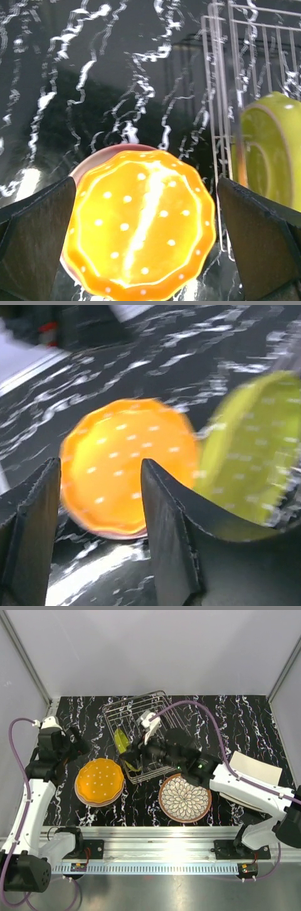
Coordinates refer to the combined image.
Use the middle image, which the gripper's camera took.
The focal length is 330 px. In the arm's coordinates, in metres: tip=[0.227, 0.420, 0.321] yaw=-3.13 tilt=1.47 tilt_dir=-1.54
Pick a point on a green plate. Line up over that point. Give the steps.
Green plate: at (254, 442)
Where the gripper would land: (163, 576)
Error right in the image ≈ 0.110 m
Error up in the image ≈ 0.093 m
Image right, in the arm's axes = (cos(yaw), sin(yaw)) = (cos(-3.13), sin(-3.13)) = (-1.000, -0.012)
Image up, in the arm's axes = (-sin(yaw), cos(yaw)) = (0.012, -1.000)
Move = error right × image right + error up × image up = 0.110 × (-1.000, -0.012) + 0.093 × (0.012, -1.000) = (-0.109, -0.094) m
New position = tip + move = (0.227, 0.420) + (-0.109, -0.094) = (0.118, 0.326) m
Distance to move = √((-0.109)² + (-0.094)²) = 0.144 m
Already lined up (within 0.02 m)? 0.144 ≥ 0.02, so no
